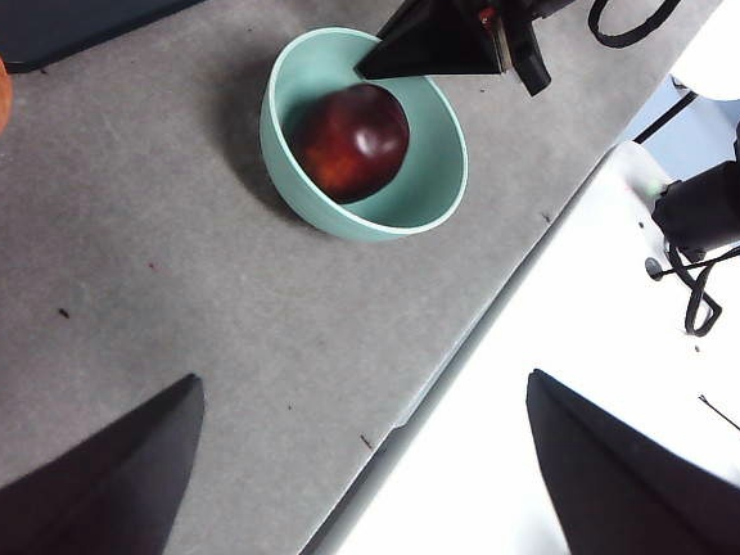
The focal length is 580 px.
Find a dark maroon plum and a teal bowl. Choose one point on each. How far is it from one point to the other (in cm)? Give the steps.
Dark maroon plum: at (347, 143), depth ≈ 29.3 cm
Teal bowl: at (441, 195), depth ≈ 32.0 cm
Offset across the image ≈ 5.6 cm
Depth offset = 32.0 - 29.3 = 2.7 cm
Total distance = sqrt(offset across the image^2 + depth offset^2) = sqrt(5.6^2 + 2.7^2) = 6.2 cm
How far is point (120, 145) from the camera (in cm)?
29.5
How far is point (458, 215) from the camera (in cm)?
39.0
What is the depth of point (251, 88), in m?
0.344
